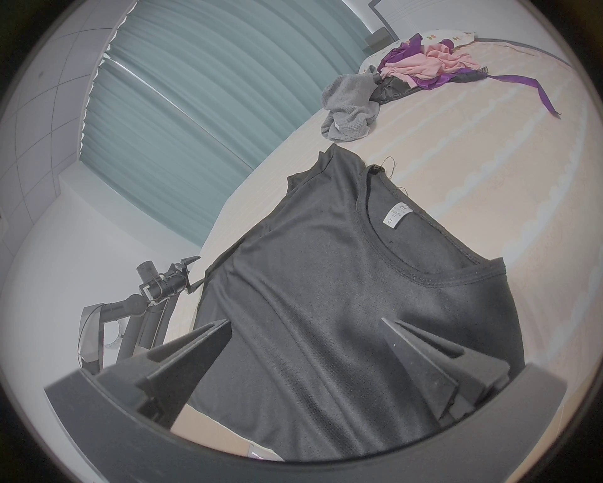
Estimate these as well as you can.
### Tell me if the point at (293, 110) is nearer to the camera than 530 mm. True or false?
false

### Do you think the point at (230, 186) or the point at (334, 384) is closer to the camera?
the point at (334, 384)

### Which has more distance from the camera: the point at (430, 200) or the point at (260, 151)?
the point at (260, 151)

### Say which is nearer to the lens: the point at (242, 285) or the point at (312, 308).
the point at (312, 308)

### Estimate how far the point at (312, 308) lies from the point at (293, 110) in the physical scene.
1602 mm

